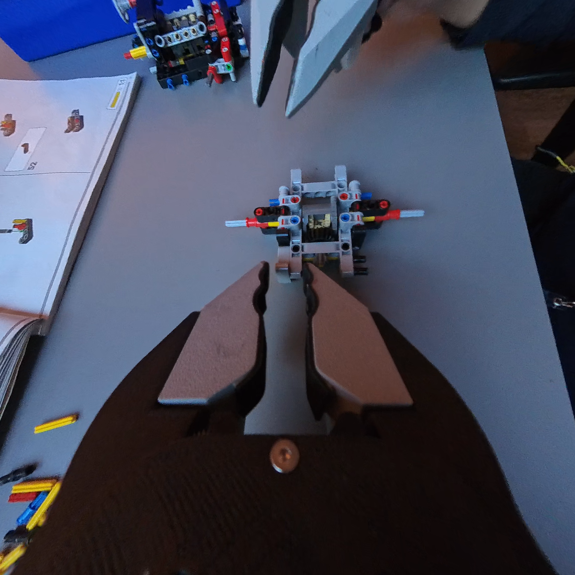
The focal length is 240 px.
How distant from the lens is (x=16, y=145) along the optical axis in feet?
0.759

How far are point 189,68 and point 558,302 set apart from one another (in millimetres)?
390

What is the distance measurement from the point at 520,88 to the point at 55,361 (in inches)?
19.66

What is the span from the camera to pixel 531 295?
0.501 feet

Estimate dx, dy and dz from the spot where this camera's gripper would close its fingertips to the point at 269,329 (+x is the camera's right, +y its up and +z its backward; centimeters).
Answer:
(-1.1, -4.3, -0.8)

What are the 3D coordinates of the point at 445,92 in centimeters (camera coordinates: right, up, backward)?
(14.2, 17.5, -21.6)

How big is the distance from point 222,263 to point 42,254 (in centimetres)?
14.2

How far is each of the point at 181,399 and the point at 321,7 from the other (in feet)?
0.593

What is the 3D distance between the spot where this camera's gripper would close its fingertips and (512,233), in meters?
0.159

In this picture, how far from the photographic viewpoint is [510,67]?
0.840 ft

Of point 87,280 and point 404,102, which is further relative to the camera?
point 404,102

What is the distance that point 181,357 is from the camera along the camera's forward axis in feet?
0.248

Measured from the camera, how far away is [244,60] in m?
0.252

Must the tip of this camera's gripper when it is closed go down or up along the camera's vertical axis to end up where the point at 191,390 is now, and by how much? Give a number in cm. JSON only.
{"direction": "down", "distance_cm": 4.3}

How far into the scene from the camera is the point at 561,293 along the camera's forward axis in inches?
7.78

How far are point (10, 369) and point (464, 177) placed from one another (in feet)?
1.112

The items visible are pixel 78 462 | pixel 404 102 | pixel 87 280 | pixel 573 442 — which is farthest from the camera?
pixel 404 102

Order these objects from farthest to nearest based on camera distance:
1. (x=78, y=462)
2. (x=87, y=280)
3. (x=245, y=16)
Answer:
(x=245, y=16)
(x=87, y=280)
(x=78, y=462)

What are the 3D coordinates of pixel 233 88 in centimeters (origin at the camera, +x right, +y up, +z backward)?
(-5.4, 19.9, -24.1)

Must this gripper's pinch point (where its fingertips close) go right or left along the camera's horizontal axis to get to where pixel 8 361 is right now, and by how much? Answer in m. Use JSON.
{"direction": "left", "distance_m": 0.174}

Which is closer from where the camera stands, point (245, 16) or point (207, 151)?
point (207, 151)

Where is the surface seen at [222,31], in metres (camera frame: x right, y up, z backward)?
(-0.061, 0.242, -0.228)

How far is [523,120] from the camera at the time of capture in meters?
1.077

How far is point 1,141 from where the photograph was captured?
0.234 m

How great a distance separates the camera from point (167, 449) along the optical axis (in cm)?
5.1

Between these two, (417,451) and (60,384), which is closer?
(417,451)
